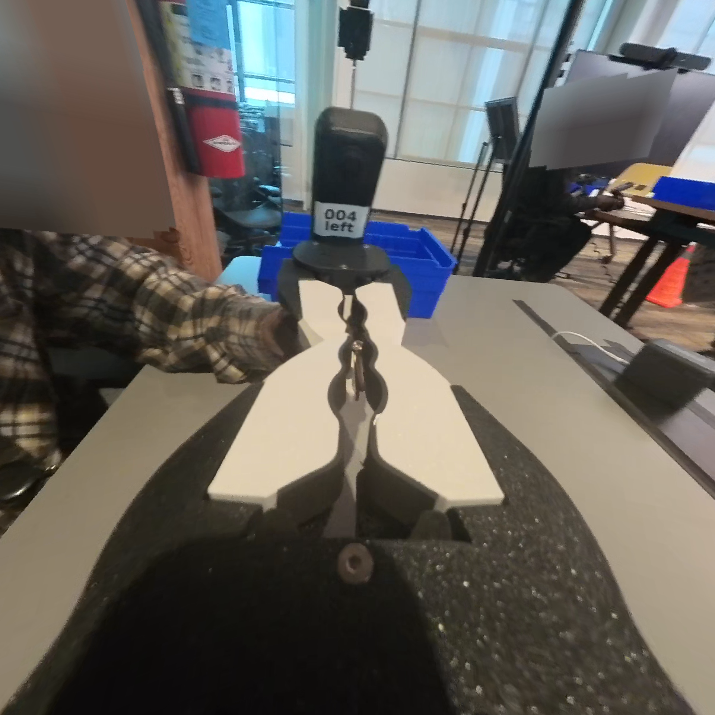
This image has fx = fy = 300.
Looking through the camera, the spot at pixel (253, 474) is about 0.07 m away.
Of the spot at pixel (539, 260) and the spot at pixel (382, 376), the more remote from the camera is the spot at pixel (539, 260).
The camera sees the spot at pixel (639, 45) at a depth of 2.81 m.
